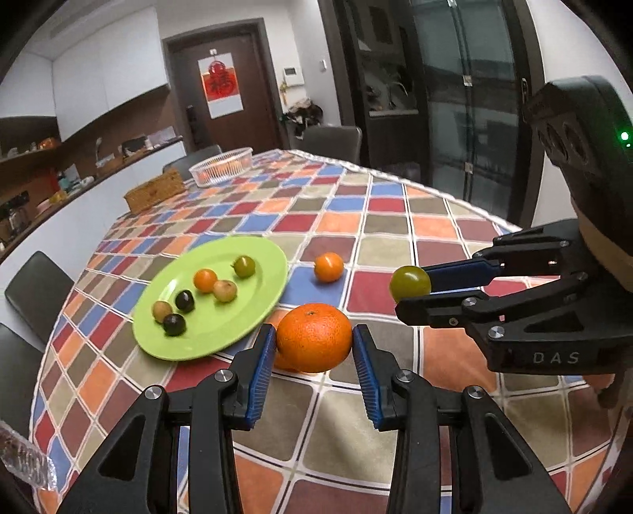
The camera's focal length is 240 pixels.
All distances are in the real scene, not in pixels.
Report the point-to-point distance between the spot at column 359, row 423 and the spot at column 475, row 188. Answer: 1412mm.
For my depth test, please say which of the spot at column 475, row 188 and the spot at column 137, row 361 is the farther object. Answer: The spot at column 475, row 188.
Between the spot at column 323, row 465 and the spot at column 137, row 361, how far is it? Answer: 235mm.
